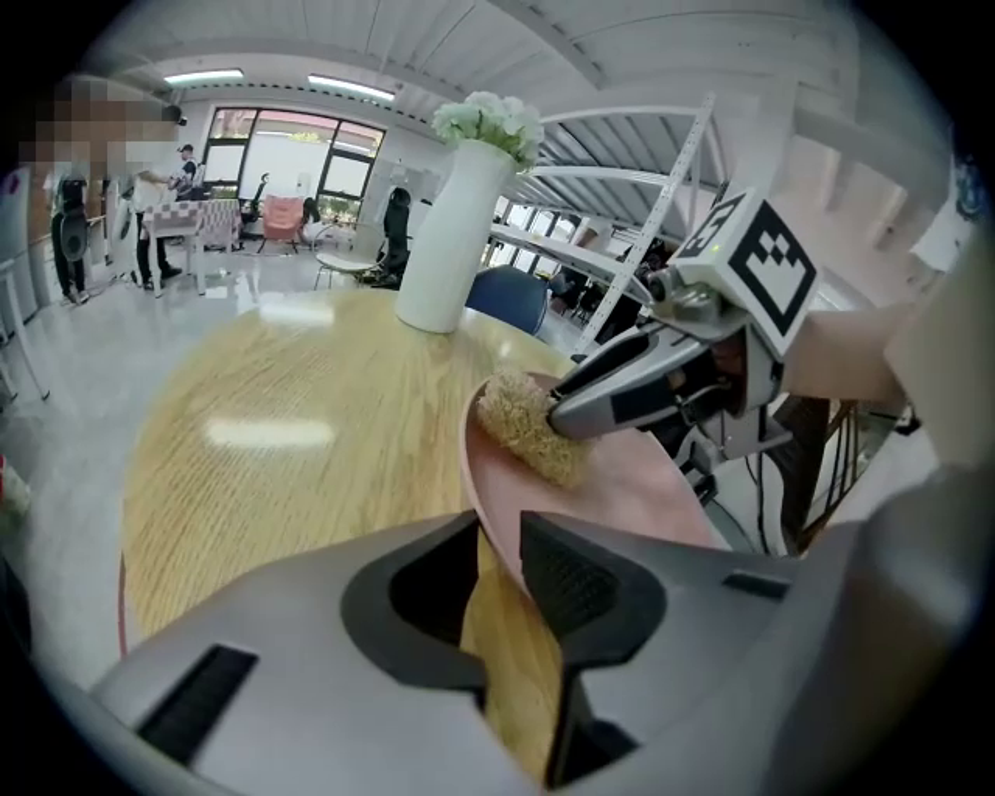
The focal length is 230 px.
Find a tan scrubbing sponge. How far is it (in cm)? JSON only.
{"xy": [513, 408], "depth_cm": 15.6}
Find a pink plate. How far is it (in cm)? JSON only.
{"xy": [633, 490], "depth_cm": 20.0}
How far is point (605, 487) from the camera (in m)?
0.194
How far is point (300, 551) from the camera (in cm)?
7.8
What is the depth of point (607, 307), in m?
0.872
